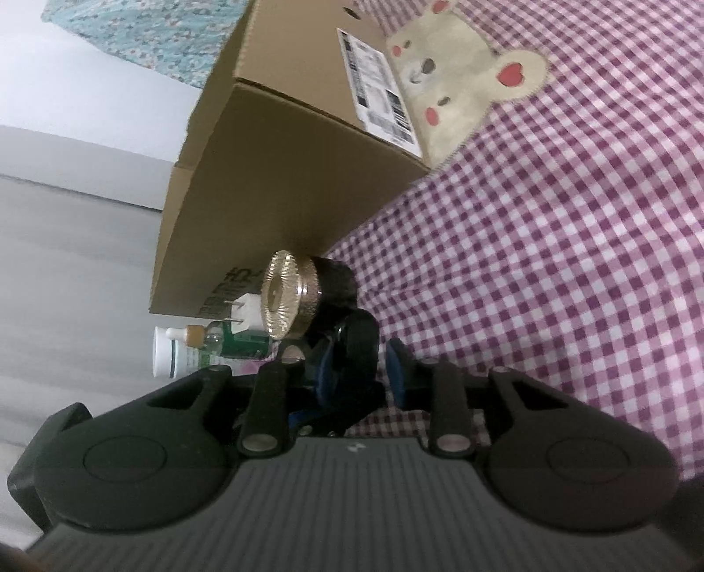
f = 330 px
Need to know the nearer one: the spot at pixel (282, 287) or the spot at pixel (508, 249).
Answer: the spot at pixel (508, 249)
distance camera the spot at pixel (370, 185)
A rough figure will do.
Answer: 176mm
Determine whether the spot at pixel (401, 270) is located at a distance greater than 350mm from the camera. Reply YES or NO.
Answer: NO
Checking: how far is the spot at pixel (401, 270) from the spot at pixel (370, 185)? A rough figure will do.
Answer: 49mm
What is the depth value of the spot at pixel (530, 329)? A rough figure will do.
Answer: 112mm
